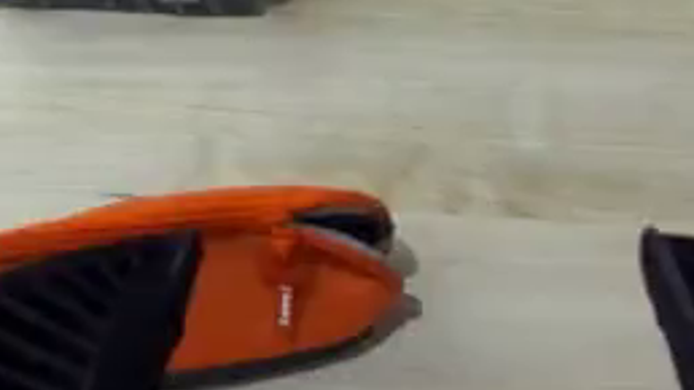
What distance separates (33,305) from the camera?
0.157 m

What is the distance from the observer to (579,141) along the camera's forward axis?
0.557 m

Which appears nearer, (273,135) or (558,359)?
(558,359)

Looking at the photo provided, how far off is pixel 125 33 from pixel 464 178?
0.815ft

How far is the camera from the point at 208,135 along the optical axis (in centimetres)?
59.5

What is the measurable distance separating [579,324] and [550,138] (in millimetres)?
116

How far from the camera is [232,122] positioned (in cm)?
59.8

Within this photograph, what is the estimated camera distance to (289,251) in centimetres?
45.1

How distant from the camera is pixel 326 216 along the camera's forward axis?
18.33 inches

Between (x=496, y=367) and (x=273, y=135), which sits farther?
(x=273, y=135)

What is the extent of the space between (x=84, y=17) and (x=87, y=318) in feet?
1.767

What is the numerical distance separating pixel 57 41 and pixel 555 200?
0.340 meters

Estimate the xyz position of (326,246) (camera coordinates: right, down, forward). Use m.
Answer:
(-0.009, 0.023, 0.451)

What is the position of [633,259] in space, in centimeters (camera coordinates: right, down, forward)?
(15.2, 3.4, 51.5)

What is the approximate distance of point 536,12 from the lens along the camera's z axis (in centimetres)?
61.0

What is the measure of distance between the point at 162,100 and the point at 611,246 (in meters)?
0.285

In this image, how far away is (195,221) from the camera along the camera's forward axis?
45.3 centimetres

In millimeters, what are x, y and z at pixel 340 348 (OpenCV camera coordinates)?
(-3, 79, 513)

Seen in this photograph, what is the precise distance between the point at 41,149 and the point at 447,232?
0.832 feet

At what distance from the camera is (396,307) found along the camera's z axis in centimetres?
52.0
